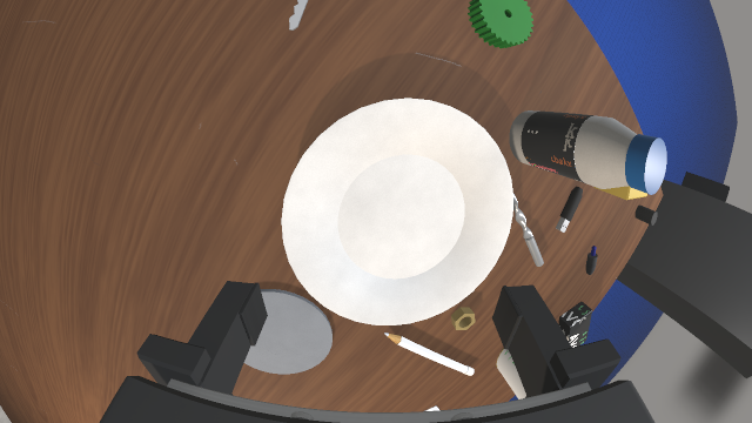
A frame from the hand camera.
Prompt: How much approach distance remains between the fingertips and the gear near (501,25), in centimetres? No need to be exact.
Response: 12 cm.

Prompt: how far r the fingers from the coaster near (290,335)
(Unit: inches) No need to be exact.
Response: The gap is 6 in.

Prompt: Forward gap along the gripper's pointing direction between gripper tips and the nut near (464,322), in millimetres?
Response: The nut near (464,322): 104 mm.

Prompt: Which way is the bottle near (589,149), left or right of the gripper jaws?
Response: Confirmed: right.

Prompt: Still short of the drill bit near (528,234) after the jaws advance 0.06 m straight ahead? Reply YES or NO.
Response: YES

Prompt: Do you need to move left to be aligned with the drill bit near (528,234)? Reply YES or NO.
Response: NO

